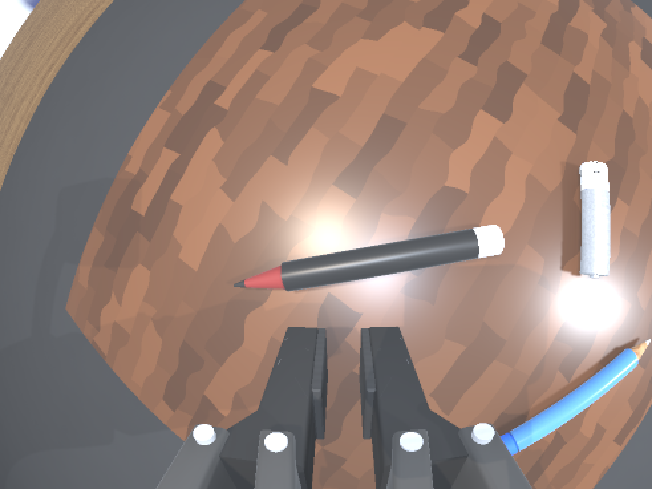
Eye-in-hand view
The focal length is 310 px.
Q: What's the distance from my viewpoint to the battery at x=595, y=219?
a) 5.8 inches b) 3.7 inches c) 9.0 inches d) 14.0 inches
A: b
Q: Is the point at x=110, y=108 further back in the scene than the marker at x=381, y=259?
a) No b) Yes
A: b
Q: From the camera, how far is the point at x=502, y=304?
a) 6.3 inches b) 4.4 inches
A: b
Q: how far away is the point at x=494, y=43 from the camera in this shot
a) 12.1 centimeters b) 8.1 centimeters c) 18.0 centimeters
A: a
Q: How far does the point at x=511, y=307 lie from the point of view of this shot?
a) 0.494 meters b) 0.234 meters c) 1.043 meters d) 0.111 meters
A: d
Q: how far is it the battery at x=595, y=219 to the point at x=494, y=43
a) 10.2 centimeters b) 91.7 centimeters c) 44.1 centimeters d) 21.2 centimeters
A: a
